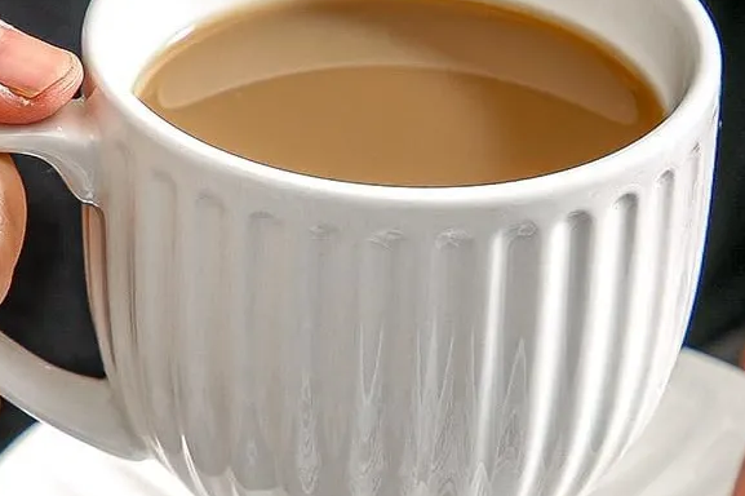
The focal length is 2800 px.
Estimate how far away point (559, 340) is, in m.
0.38
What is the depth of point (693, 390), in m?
0.49
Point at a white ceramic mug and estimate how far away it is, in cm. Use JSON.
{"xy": [369, 282], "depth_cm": 36.9}
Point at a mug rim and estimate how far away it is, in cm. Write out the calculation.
Location: (429, 195)
Endpoints: (85, 45), (718, 65)
Span in pixels = √((718 − 85)² + (65 − 45)²) = 633 px
Actual span ≈ 8.6 cm
Distance = focal length × actual span / span in pixels = 2800 × 8.6 / 633 = 38.0 cm
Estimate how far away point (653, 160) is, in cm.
37.2
